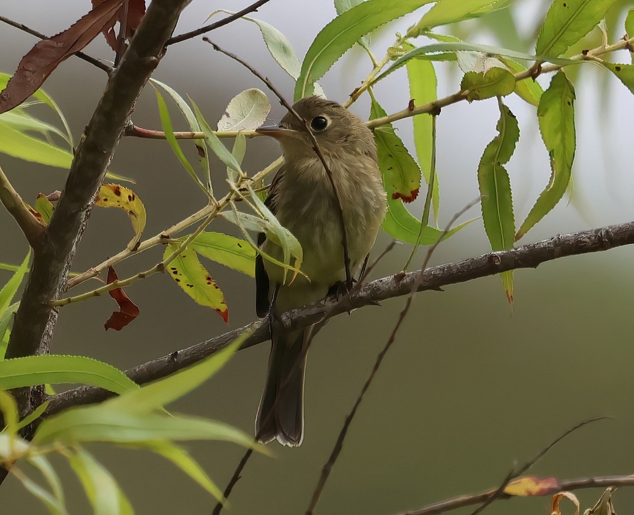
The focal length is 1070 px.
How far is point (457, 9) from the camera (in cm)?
35.7
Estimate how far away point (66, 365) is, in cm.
30.2
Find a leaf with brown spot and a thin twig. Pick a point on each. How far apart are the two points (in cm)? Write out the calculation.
Leaf with brown spot: at (196, 279), depth ≈ 38.4 cm
Thin twig: at (315, 148), depth ≈ 34.7 cm
Gap across the image ≈ 6.1 cm
Depth gap = 38.4 - 34.7 = 3.7 cm
Distance = √(gap across the image² + depth gap²) = √(6.1² + 3.7²) = 7.1 cm
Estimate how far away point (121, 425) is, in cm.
26.2
